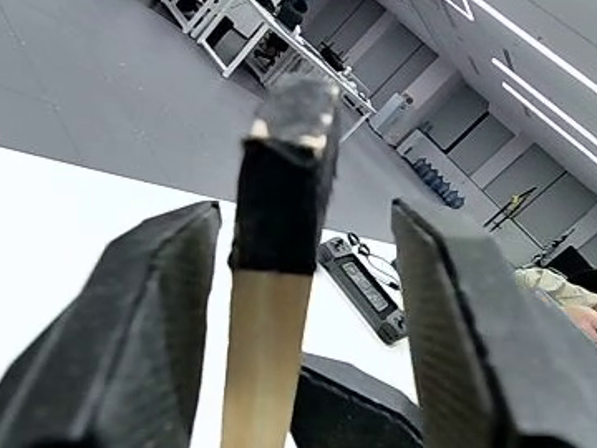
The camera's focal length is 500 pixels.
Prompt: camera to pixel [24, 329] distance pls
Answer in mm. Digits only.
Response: 378

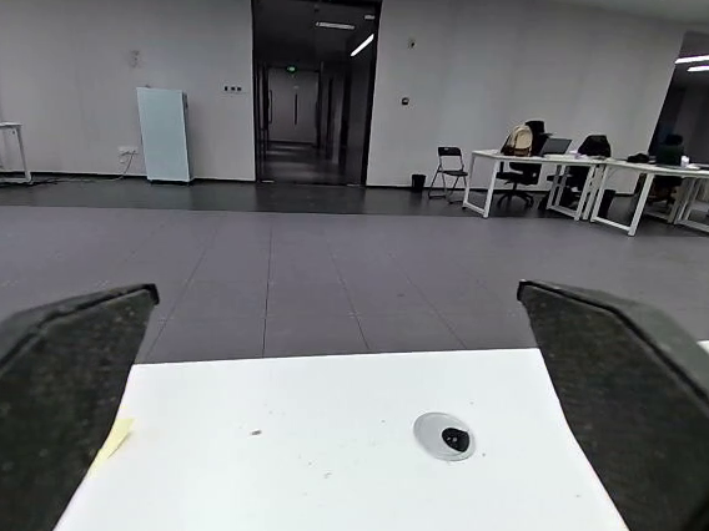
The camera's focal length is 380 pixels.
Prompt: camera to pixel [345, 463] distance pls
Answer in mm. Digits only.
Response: 338

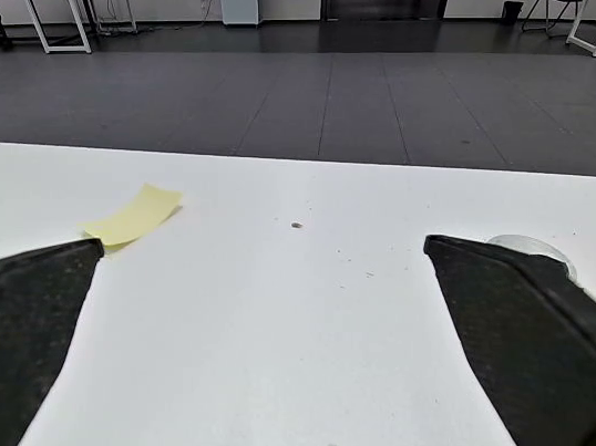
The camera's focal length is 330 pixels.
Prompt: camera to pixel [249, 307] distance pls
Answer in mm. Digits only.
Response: 261

